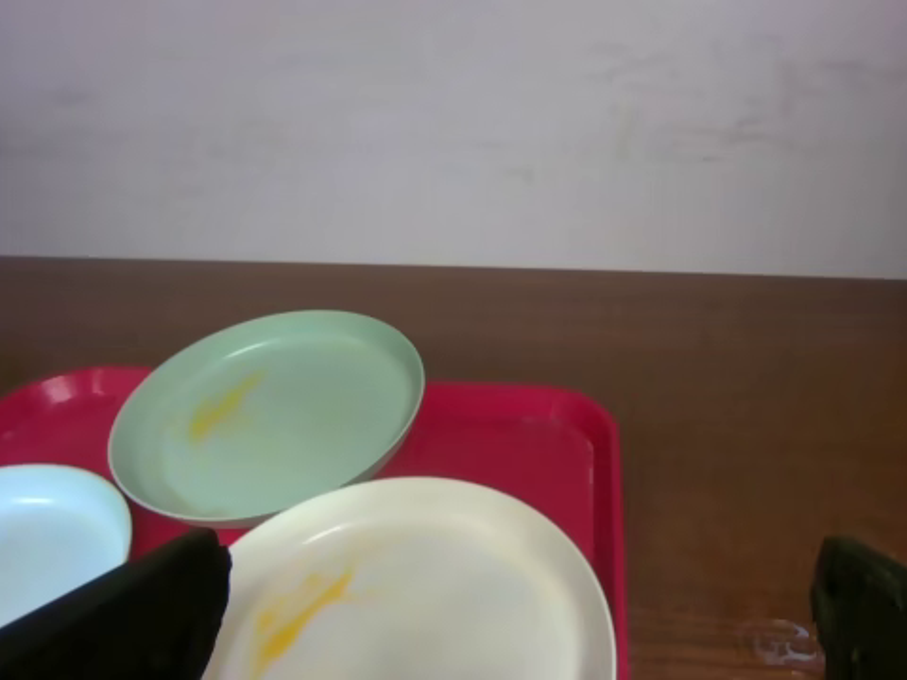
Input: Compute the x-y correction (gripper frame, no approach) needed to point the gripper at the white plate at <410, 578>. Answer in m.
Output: 0.051 m to the left; 0.156 m down
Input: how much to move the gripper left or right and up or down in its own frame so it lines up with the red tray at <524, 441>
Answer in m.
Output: 0.003 m to the right; 0.151 m down
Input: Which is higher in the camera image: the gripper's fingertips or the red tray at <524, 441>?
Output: the red tray at <524, 441>
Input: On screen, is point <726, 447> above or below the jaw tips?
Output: above
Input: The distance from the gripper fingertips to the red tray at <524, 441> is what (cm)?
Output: about 29.7 cm
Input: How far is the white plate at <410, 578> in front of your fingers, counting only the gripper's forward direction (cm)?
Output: about 14.7 cm
